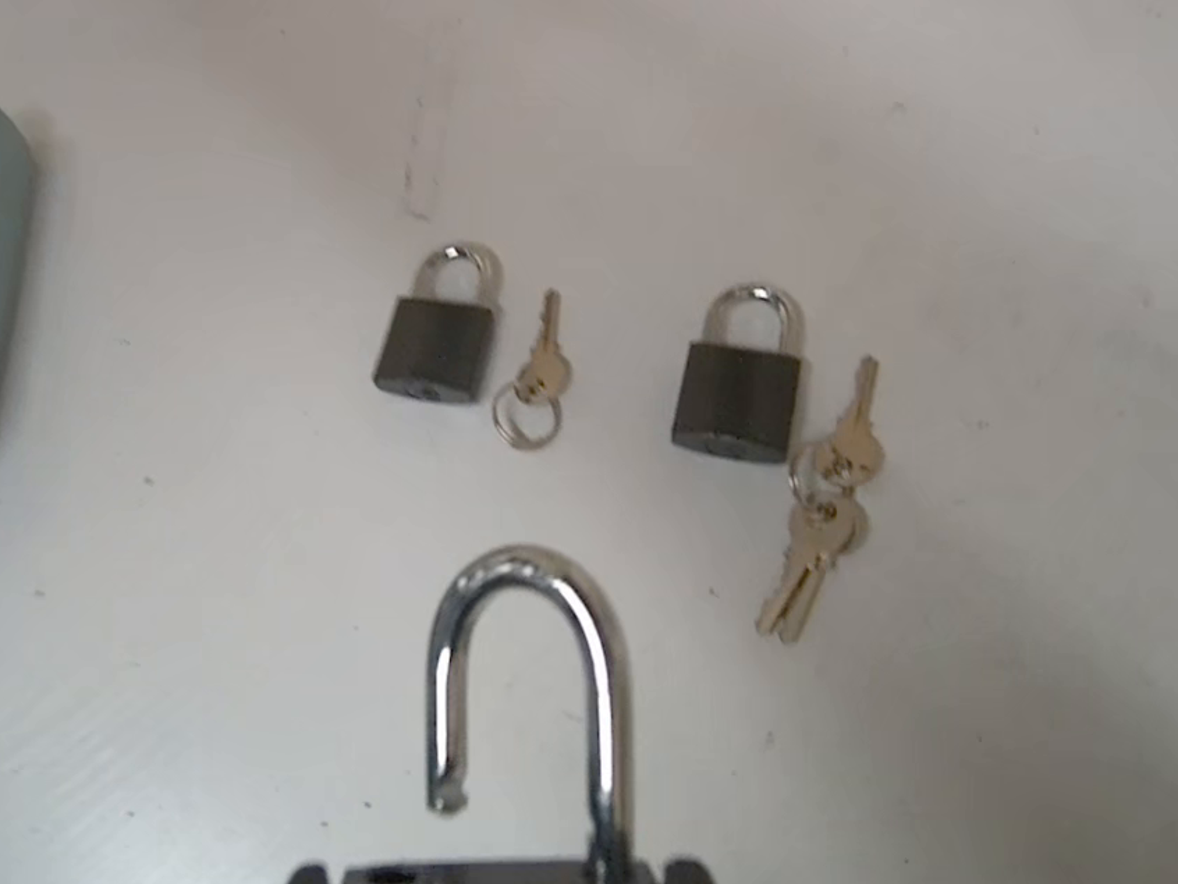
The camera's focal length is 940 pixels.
Query: If y counts upward from the bottom of the image, does min(y of the key at column 826, row 526, y of the padlock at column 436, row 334) equal the y of the key at column 826, row 526?
Result: yes
Query: Trimming the picture from its left side, which would disappear sooner: the key at column 826, row 526 or the padlock?
Result: the padlock
Query: Suppose the picture is spun 180°: on which side of the key at column 826, row 526 does the padlock land, right or left?
Result: right
